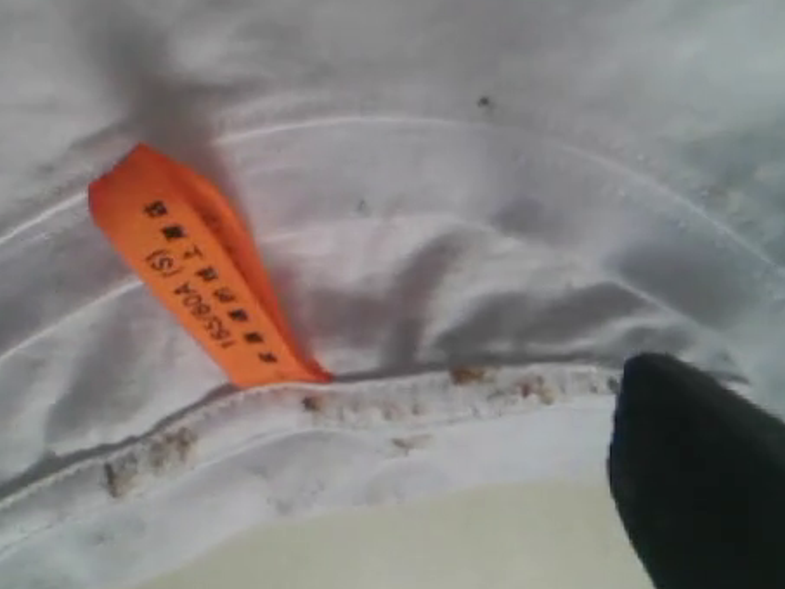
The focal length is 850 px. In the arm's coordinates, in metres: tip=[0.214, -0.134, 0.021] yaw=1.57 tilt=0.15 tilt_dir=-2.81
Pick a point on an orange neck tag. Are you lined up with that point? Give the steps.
Orange neck tag: at (200, 264)
Where the gripper would land: (274, 352)
Offset right in the picture ≈ -0.011 m
Offset up in the picture ≈ 0.017 m
Picture right, in the arm's axes = (cos(yaw), sin(yaw)) = (cos(1.57), sin(1.57)) = (0.001, 1.000)
Picture up, in the arm's axes = (-sin(yaw), cos(yaw)) = (-1.000, 0.001)
Move = offset right * picture right + offset up * picture up = -0.011 * (0.001, 1.000) + 0.017 * (-1.000, 0.001) = (-0.017, -0.011) m
New position = tip + move = (0.214, -0.134) + (-0.017, -0.011) = (0.197, -0.145) m
Distance to move = sqrt((-0.017)^2 + (-0.011)^2) = 0.02025 m
Lined up (within 0.02 m)? 0.02025 >= 0.02, so no
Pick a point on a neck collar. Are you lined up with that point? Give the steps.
Neck collar: at (415, 402)
Where the gripper would land: (274, 352)
Offset right in the picture ≈ 0.024 m
Offset up in the picture ≈ -0.010 m
Picture right, in the arm's axes = (cos(yaw), sin(yaw)) = (cos(1.57), sin(1.57)) = (0.001, 1.000)
Picture up, in the arm's axes = (-sin(yaw), cos(yaw)) = (-1.000, 0.001)
Move = offset right * picture right + offset up * picture up = 0.024 * (0.001, 1.000) + (-0.010) * (-1.000, 0.001) = (0.010, 0.024) m
New position = tip + move = (0.214, -0.134) + (0.010, 0.024) = (0.224, -0.110) m
Distance to move = sqrt(0.010^2 + 0.024^2) = 0.026 m
Lined up (within 0.02 m)? 0.026 >= 0.02, so no
